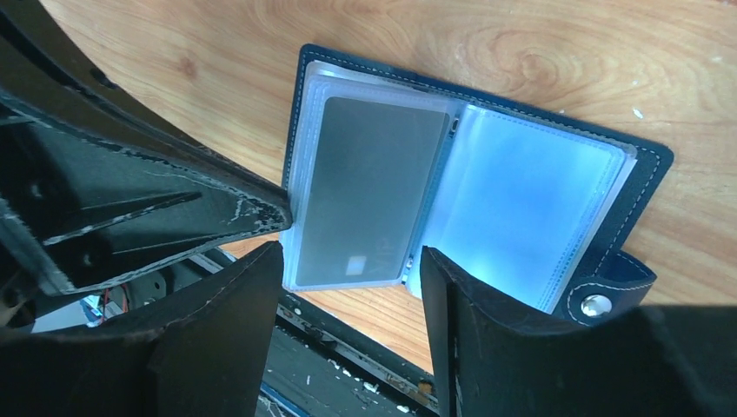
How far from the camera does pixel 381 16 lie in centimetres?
16.8

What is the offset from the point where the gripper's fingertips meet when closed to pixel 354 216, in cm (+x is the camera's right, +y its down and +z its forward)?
(0.1, -1.4, 0.8)

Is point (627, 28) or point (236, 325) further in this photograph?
point (627, 28)

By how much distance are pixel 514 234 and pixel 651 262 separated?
5.2 cm

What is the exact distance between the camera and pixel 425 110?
0.484 feet

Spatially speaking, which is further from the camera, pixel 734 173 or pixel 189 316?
pixel 734 173

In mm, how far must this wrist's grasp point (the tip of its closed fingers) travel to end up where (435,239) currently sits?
45

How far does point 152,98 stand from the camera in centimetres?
25.6

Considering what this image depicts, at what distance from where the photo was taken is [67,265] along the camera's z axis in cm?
12.5

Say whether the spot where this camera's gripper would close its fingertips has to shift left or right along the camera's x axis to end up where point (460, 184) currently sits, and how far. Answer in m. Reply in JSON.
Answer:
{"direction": "right", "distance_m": 0.047}

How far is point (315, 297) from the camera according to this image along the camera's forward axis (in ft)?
0.775

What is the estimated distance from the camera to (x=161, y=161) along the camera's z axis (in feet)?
0.397

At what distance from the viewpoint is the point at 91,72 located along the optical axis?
125 mm

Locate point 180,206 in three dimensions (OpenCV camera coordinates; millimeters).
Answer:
(-67, 0, 134)

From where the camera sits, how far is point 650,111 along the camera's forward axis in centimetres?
13.3

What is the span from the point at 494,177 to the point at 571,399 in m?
0.119

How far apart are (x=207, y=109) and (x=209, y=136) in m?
0.017

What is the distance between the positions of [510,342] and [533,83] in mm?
124

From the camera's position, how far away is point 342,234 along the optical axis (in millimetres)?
160

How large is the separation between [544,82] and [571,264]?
0.073 meters

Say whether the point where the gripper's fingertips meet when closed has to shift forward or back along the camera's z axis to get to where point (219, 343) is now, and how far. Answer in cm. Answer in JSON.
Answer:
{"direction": "back", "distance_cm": 6.3}

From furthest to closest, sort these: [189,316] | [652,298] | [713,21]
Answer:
[652,298] → [713,21] → [189,316]

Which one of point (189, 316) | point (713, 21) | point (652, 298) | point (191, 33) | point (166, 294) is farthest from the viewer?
point (166, 294)

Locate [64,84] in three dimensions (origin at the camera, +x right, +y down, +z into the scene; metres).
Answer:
(-0.094, -0.038, 0.116)

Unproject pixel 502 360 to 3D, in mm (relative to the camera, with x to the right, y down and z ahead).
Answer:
(22, 25, 59)

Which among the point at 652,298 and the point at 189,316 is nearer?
the point at 189,316

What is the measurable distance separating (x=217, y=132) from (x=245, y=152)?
0.025 metres
